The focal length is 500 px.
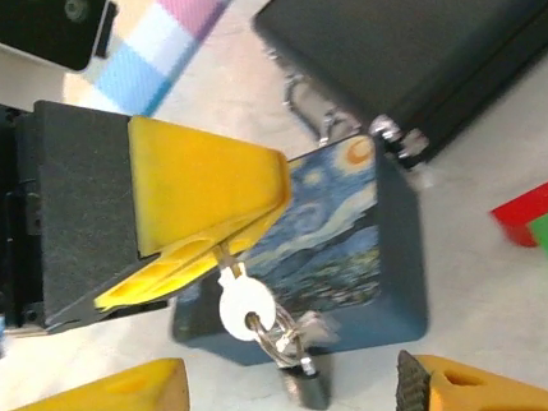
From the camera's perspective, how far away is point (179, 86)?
2.488ft

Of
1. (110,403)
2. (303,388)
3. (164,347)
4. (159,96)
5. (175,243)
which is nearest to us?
(110,403)

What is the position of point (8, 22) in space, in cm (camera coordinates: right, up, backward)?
(-8.0, 5.5, -15.1)

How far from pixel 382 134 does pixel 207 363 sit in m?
0.244

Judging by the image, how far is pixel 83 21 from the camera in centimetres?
17.3

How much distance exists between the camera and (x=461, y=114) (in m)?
0.370

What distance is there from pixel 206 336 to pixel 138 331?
0.202 metres

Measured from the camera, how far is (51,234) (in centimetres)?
13.0

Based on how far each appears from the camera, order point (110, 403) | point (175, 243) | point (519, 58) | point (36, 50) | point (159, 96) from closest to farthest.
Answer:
point (110, 403) → point (175, 243) → point (36, 50) → point (519, 58) → point (159, 96)

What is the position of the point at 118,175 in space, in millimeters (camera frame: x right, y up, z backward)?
(-38, 7, -122)

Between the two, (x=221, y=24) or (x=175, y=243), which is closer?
(x=175, y=243)

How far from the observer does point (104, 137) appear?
0.125 metres

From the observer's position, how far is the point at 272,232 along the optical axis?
1.162 ft

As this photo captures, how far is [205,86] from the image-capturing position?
27.80 inches

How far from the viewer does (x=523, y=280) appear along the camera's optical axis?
30.6 cm

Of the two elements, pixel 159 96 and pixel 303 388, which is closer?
pixel 303 388

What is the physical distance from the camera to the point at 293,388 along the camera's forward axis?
1.140ft

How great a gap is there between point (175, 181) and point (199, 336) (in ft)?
0.815

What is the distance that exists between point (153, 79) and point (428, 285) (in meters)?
0.640

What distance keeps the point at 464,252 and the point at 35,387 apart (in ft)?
1.671

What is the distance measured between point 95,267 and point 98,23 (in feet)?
0.323

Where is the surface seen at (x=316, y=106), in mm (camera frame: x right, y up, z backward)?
(44, 103, -518)

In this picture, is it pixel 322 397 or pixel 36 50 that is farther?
pixel 322 397
